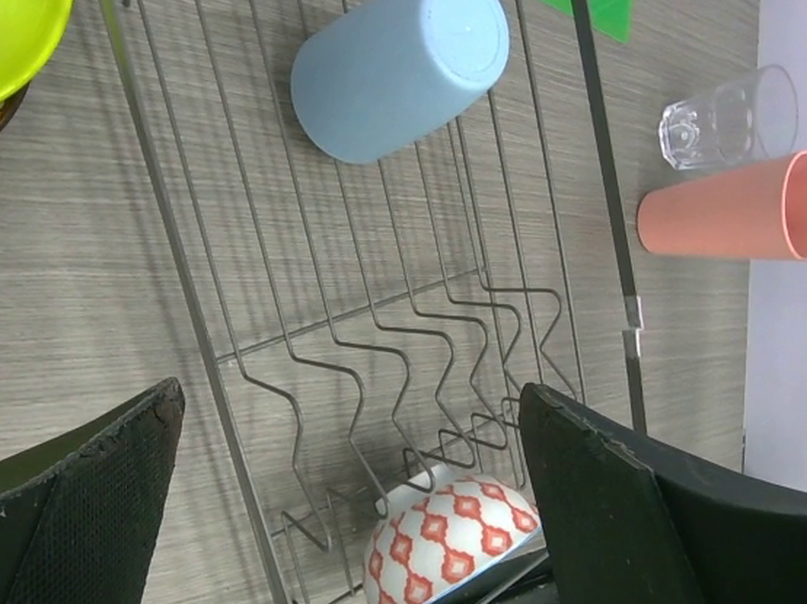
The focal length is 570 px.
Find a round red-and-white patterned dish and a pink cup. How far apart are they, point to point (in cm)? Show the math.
Round red-and-white patterned dish: pixel (437, 539), depth ≈ 28.6 cm
Pink cup: pixel (765, 208), depth ≈ 43.2 cm
Offset in the image plane ≈ 33.2 cm
Depth offset = 43.2 - 28.6 = 14.6 cm
Distance = √(offset in the image plane² + depth offset²) = √(33.2² + 14.6²) = 36.3 cm
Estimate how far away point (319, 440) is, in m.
0.361
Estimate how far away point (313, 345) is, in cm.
35.6
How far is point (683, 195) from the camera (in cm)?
49.9
